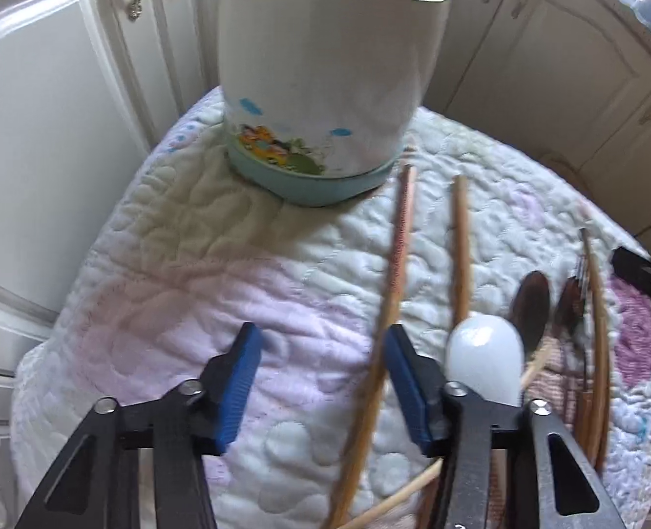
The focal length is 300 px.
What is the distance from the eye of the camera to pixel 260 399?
0.384 feet

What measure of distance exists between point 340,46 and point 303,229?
0.296 feet

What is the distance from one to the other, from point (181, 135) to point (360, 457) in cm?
20.5

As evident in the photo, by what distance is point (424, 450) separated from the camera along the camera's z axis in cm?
6.6

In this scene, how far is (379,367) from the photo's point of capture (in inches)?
5.01

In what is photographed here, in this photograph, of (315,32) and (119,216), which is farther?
(119,216)

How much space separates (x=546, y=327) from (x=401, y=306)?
0.097 metres

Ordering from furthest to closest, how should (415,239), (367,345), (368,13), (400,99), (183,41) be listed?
(183,41), (415,239), (367,345), (400,99), (368,13)

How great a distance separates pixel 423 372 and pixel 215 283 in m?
0.097

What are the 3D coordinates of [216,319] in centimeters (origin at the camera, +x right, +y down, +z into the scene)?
(-4.9, 2.5, 12.6)

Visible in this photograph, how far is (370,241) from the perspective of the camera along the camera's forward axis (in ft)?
0.497

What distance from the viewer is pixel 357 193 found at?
0.155 metres

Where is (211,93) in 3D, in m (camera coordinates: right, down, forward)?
(-0.083, -0.125, 0.184)

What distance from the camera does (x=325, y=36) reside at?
0.242 ft

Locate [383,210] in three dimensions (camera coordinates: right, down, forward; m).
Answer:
(0.031, -0.029, 0.160)

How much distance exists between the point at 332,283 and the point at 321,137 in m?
0.066

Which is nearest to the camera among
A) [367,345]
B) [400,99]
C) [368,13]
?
[368,13]

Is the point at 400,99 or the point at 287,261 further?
the point at 287,261

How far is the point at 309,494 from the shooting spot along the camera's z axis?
0.338 feet

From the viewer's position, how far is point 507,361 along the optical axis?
0.126 metres

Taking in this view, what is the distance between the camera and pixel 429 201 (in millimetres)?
168

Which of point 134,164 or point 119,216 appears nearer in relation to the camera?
point 119,216
